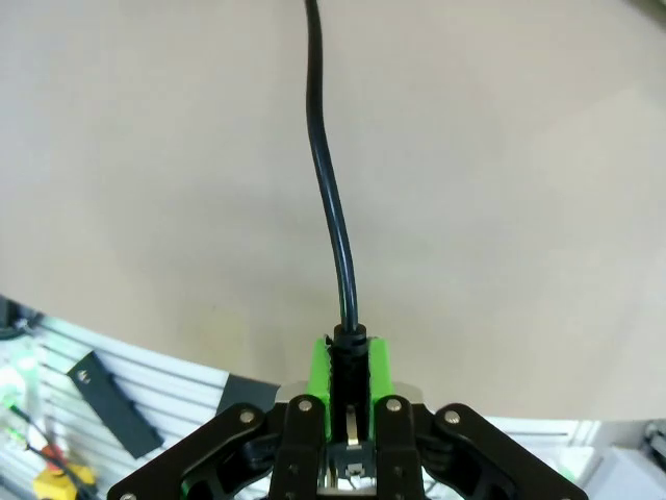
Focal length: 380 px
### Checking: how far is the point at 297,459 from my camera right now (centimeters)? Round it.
8 centimeters

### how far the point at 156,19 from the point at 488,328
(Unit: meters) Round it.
0.33 meters

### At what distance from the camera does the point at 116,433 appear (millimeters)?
395 millimeters

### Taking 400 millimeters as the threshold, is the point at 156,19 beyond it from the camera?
No

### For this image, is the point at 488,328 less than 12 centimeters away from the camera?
No

